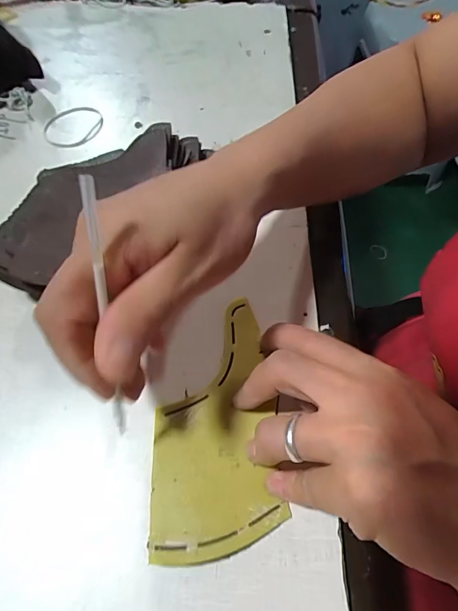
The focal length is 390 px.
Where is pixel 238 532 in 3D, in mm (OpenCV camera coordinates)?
(5, 117, 200)

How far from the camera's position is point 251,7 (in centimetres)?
48.9

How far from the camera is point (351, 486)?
0.494ft

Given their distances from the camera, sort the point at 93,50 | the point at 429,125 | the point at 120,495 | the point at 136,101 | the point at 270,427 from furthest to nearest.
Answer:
the point at 93,50, the point at 136,101, the point at 429,125, the point at 120,495, the point at 270,427

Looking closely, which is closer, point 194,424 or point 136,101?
point 194,424

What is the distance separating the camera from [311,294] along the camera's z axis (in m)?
0.276

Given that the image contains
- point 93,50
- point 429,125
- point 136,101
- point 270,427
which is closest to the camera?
point 270,427

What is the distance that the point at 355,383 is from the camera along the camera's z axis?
7.03 inches

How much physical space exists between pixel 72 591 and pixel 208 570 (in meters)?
0.067

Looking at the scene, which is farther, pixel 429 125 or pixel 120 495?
pixel 429 125

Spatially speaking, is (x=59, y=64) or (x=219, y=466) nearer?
(x=219, y=466)

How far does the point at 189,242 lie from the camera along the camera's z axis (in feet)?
0.529

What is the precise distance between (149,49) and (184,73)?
0.072 m

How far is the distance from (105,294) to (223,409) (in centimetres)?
11.2

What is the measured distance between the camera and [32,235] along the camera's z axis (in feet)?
0.845

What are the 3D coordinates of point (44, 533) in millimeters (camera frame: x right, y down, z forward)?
(-97, 120, 204)

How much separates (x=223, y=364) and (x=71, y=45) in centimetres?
42.6

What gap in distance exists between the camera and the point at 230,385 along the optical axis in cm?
24.1

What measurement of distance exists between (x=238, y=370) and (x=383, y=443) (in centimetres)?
10.8

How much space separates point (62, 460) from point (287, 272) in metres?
0.190

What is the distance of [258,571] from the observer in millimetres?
194

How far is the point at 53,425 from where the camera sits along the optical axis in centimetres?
23.1

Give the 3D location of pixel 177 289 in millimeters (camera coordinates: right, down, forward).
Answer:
(-21, -7, 161)
